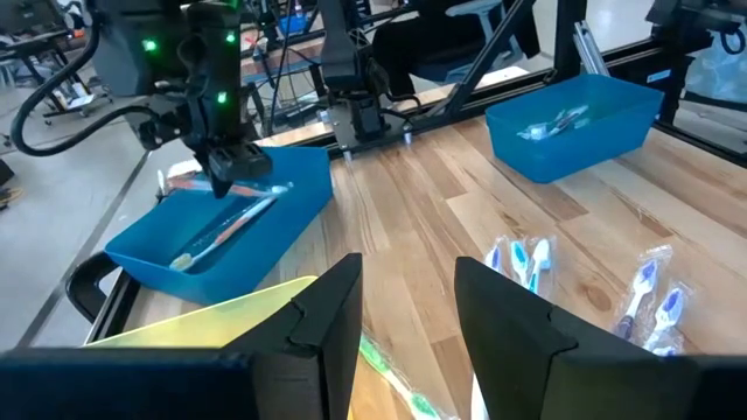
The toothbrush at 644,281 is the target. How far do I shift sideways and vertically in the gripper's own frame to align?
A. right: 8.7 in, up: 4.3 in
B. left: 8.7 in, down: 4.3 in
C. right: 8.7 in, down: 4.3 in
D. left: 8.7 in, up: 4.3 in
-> C
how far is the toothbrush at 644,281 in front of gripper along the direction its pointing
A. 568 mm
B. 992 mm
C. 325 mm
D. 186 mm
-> D
